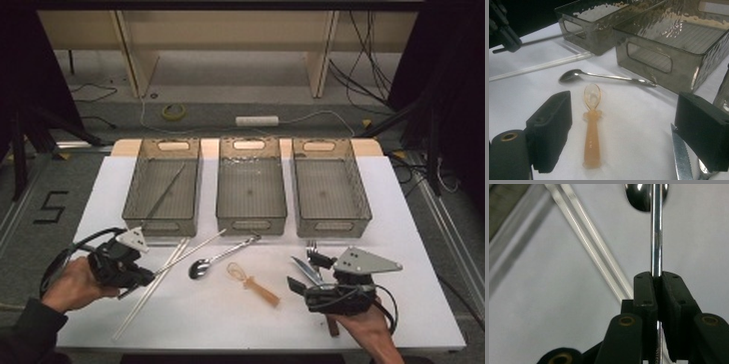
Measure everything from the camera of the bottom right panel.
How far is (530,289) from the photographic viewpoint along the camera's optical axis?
0.559 ft

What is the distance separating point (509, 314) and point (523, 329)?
0.02 metres

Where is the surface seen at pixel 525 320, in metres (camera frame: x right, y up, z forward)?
(-0.064, -0.036, 0.167)

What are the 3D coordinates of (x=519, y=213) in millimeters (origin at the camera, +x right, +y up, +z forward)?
(-73, 51, 180)

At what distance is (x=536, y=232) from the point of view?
177 millimetres

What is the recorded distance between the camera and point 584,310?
164 mm

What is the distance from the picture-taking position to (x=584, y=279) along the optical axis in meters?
0.17

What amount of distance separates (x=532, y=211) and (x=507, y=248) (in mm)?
37

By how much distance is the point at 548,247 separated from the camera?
174 mm

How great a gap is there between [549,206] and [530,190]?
20 millimetres

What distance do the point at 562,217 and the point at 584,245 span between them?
0.03 meters

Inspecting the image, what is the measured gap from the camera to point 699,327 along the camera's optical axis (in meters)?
0.06

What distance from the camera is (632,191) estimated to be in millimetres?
172

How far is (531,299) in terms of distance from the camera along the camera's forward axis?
16.9 cm

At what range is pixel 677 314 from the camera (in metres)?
0.07

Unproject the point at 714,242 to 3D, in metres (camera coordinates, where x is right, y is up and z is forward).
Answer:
(0.091, 0.027, 0.163)

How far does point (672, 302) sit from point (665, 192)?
0.13 meters

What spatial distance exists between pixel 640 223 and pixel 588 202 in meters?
0.05
